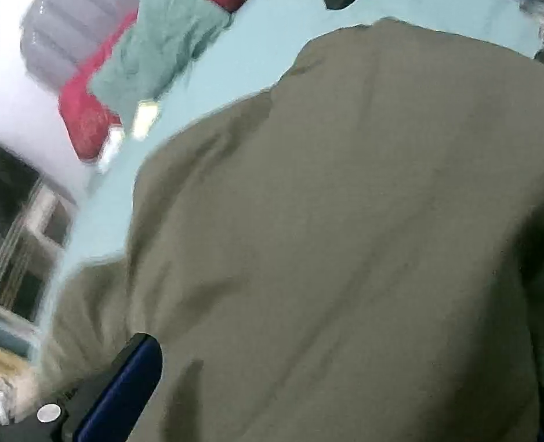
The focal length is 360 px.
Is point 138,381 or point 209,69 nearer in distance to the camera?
point 138,381

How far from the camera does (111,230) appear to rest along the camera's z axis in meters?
0.578

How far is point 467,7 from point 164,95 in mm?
980

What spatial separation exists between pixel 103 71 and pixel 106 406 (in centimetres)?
142.7

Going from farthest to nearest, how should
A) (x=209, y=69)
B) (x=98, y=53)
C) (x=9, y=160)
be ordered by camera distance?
(x=9, y=160), (x=98, y=53), (x=209, y=69)

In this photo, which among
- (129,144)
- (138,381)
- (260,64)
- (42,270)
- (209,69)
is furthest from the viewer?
(42,270)

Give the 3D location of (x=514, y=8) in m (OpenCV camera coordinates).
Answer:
(0.137, -0.129, 0.146)

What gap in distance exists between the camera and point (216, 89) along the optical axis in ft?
1.752

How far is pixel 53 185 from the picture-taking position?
73.87 inches

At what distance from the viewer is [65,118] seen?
1.409 m

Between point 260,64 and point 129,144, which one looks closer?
point 260,64

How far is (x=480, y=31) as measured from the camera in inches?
6.37

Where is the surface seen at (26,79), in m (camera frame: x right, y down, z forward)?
(-1.393, -0.792, 1.537)

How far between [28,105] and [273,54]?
192.3 cm

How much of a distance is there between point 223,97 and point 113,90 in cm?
95.3

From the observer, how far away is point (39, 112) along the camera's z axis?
1679mm

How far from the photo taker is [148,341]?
0.103 metres

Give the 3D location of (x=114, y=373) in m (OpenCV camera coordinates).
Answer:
(-0.045, 0.042, 0.087)

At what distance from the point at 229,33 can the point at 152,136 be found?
320mm

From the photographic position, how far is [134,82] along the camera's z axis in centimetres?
111.6

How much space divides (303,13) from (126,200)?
420 millimetres

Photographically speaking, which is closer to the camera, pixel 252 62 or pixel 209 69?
pixel 252 62

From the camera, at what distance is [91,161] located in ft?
4.836
